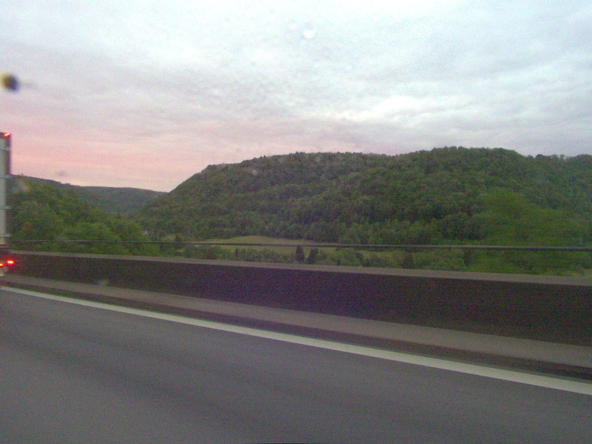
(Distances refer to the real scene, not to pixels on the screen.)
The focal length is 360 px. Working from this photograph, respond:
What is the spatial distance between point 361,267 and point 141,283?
17.4 ft

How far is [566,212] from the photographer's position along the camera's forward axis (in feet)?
101

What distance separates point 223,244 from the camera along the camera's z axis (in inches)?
287

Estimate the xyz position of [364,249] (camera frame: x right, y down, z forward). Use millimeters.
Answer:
(1096, 435, 5870)

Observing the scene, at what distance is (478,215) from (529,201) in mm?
3980

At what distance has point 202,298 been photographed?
24.1 ft

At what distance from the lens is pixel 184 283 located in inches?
300

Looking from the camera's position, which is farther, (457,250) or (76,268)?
(76,268)

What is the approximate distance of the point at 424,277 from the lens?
17.0 ft

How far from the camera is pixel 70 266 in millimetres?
10059

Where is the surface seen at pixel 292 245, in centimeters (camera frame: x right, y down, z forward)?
(-7, 40, 640)

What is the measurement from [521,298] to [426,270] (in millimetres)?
1194

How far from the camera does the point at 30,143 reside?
886cm

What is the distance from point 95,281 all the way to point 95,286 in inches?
12.5

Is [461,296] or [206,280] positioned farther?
[206,280]

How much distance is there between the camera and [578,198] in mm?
24469

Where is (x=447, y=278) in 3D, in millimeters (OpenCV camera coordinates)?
(2085, 750, 5058)

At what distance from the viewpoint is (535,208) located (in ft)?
103

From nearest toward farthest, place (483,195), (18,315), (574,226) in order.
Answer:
(18,315) < (574,226) < (483,195)

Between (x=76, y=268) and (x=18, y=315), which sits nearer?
(x=18, y=315)

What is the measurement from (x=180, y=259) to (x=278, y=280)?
114 inches

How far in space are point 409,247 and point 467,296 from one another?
1.01m

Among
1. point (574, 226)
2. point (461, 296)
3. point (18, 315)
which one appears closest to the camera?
point (461, 296)
